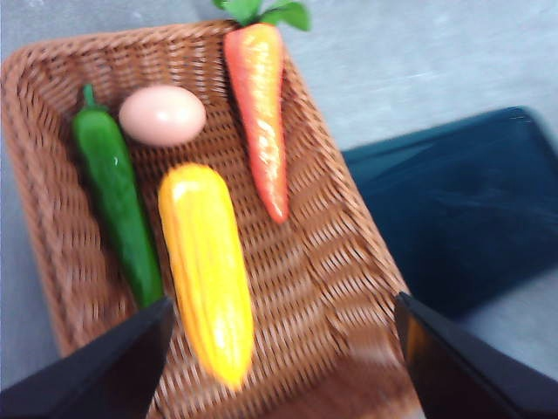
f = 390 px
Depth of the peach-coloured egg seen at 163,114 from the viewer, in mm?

279 mm

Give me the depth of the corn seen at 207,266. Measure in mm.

240 mm

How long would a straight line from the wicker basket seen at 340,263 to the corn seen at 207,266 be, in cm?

9.7 cm

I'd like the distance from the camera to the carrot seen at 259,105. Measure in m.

0.287 m

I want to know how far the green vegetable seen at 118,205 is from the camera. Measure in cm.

25.9 cm

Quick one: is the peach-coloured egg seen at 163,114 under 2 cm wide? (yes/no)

No

